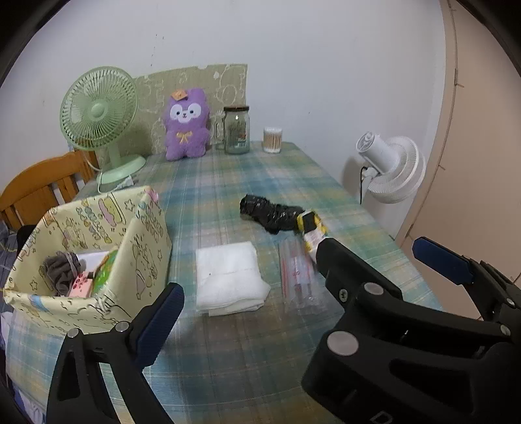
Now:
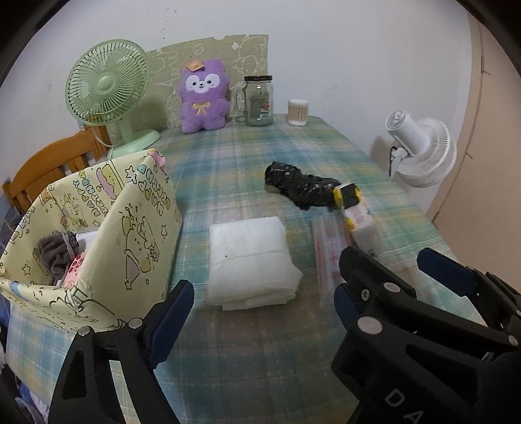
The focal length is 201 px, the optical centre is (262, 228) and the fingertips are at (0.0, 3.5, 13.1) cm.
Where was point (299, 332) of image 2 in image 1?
[270, 332]
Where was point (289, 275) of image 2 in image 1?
[260, 288]
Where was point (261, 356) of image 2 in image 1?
[241, 351]
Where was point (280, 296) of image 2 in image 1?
[253, 304]
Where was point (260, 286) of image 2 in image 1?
[237, 297]
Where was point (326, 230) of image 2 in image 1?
[290, 251]
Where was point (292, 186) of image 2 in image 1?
[263, 215]
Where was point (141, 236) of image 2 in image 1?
[145, 259]
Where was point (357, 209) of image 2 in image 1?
[314, 233]
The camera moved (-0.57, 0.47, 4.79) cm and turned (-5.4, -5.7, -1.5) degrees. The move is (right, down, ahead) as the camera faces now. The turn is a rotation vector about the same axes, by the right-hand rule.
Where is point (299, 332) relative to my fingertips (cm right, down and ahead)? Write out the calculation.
In image 1: (270, 332)
Lens distortion: too large to triangulate
Estimated depth ≈ 14.1 cm
Right of the camera ≈ 2.9 cm
Down from the camera ≈ 8.1 cm
Offset = (right, down, depth) − fingertips = (2.9, 8.1, 14.1) − (0.0, 3.5, 13.1) = (2.9, 4.6, 1.0) cm
Would closing now pinch that exact spot? no
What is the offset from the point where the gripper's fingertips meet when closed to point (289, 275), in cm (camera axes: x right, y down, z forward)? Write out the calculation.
In image 1: (260, 288)
Lens distortion: too large to triangulate
Estimated depth ≈ 14.8 cm
Right of the camera = (x − centre x) × depth / focal length = (289 − 262) × 14.8 / 201 = 2.0 cm
Down from the camera = (y − centre y) × depth / focal length = (275 − 228) × 14.8 / 201 = 3.5 cm
Offset = (right, down, depth) − fingertips = (2.0, 3.5, 14.8) − (0.0, 3.5, 13.1) = (2.0, 0.0, 1.7) cm
Would closing now pinch that exact spot? no
